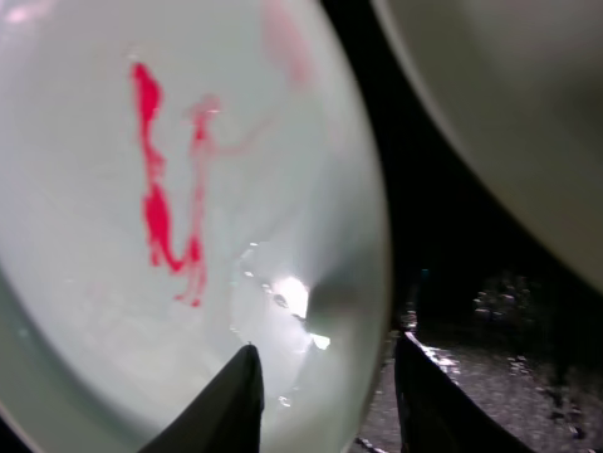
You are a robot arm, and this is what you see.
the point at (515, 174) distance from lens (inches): 3
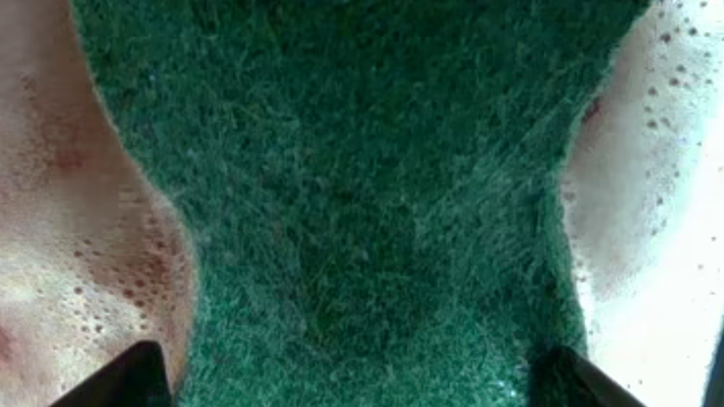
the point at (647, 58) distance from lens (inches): 4
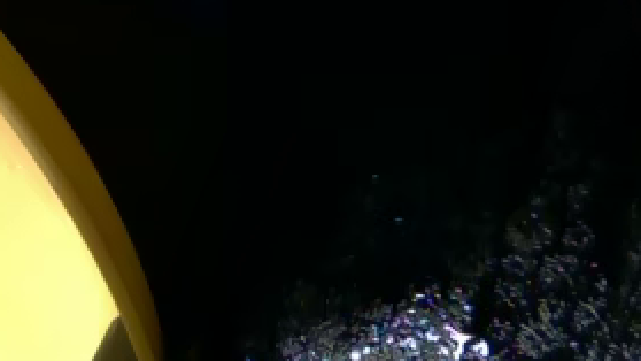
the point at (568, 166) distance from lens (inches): 4
